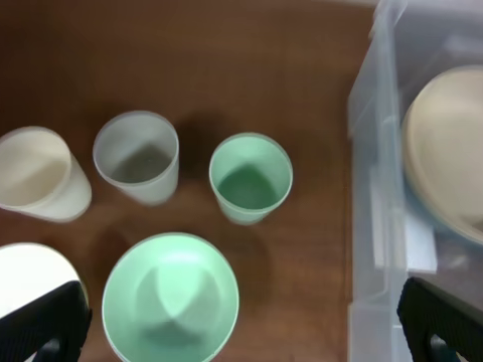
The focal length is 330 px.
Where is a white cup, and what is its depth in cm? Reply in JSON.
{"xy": [136, 154], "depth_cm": 36.2}
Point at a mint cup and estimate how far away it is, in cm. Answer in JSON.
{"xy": [250, 170], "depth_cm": 37.2}
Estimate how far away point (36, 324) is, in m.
0.072
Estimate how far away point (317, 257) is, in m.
0.360
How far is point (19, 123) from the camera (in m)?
0.395
